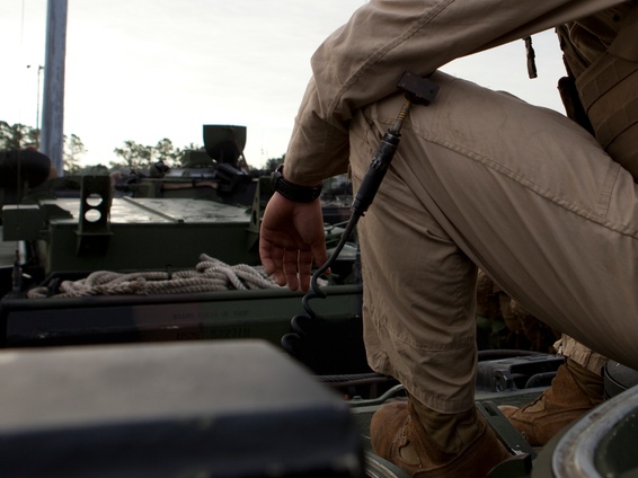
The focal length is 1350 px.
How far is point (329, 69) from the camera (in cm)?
234.1
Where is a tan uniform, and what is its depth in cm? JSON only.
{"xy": [559, 168], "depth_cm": 222.4}
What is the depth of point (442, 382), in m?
2.32
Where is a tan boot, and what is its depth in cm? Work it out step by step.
Position in the image: (558, 404)
Endpoints: (519, 430), (599, 374)
Span in the image = √((599 - 519)² + (430 - 374)²) = 98 px
Real span ≈ 19.1 cm
Depth = focal length × real span / span in the image = 1350 × 19.1 / 98 = 263.1 cm
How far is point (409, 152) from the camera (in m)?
2.30
